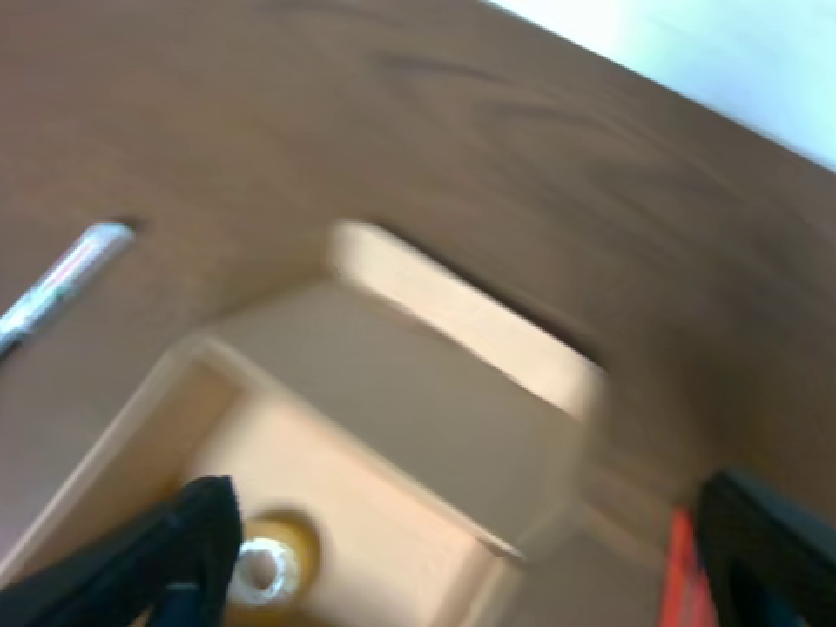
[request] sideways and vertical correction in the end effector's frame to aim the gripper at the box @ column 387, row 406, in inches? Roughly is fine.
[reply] 2 to the left; 4 down
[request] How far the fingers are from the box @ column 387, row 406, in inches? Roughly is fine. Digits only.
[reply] 8
